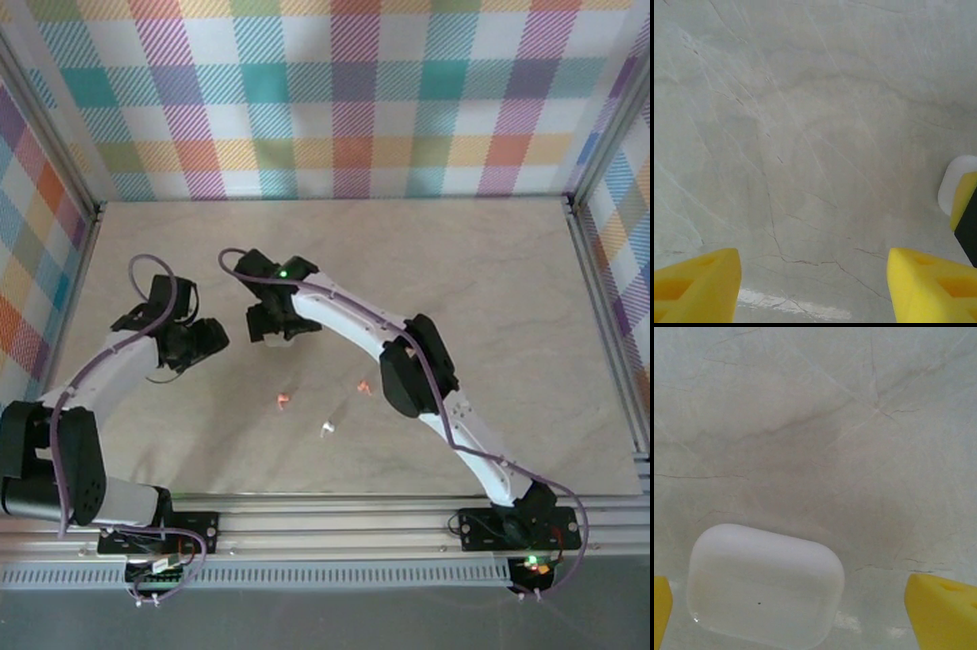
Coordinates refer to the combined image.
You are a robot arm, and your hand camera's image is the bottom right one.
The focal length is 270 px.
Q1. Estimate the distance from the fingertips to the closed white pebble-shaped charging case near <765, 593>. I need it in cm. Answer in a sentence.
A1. From the fingertips, the distance to the closed white pebble-shaped charging case near <765, 593> comes to 1.2 centimetres.

